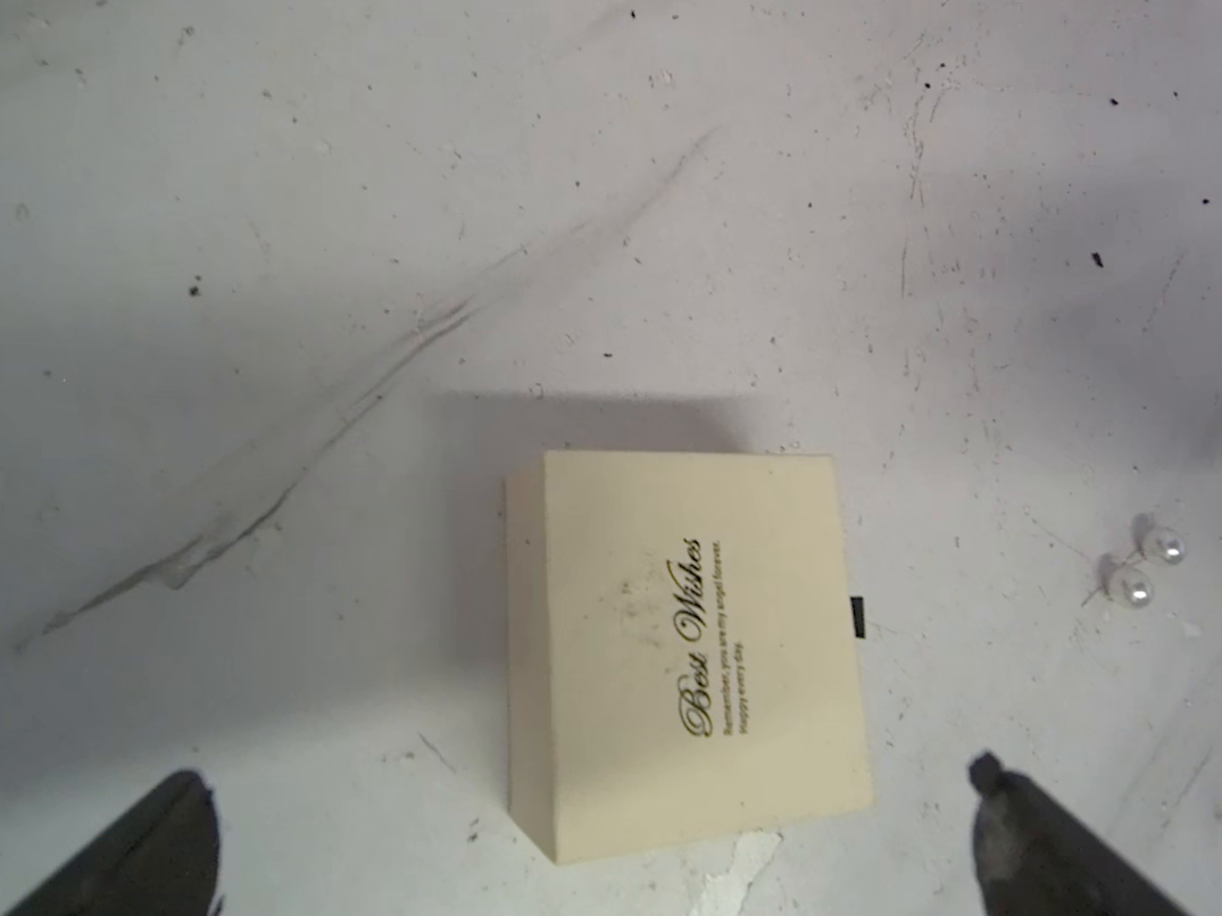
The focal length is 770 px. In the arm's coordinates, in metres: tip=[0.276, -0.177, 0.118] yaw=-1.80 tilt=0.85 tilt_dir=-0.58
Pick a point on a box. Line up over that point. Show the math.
Box: at (687, 712)
Where the gripper would land: (457, 734)
Offset right in the picture ≈ 0.044 m
Offset up in the picture ≈ 0.005 m
Picture right, in the arm's axes = (cos(yaw), sin(yaw)) = (cos(-1.80), sin(-1.80)) = (-0.227, -0.974)
Picture up, in the arm's axes = (-sin(yaw), cos(yaw)) = (0.974, -0.227)
Move = offset right × picture right + offset up × picture up = 0.044 × (-0.227, -0.974) + 0.005 × (0.974, -0.227) = (-0.005, -0.044) m
New position = tip + move = (0.276, -0.177) + (-0.005, -0.044) = (0.271, -0.221) m
Distance to move = √((-0.005)² + (-0.044)²) = 0.044 m
Already lined up (within 0.02 m)? 0.044 ≥ 0.02, so no
